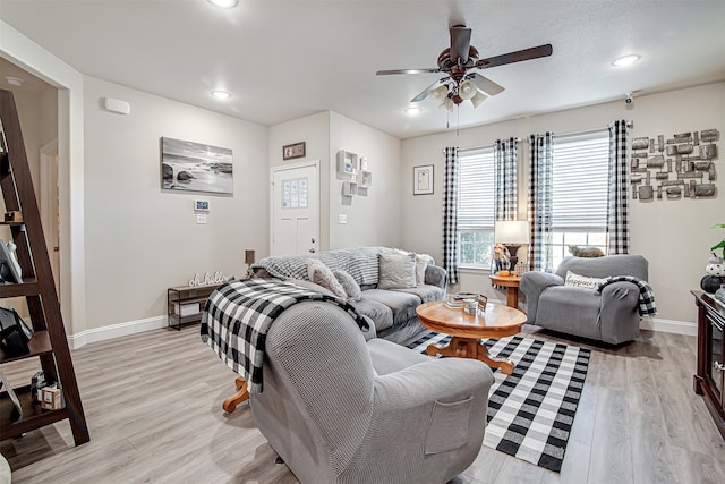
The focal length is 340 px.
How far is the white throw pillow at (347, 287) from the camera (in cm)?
315.4
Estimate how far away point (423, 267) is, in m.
4.125
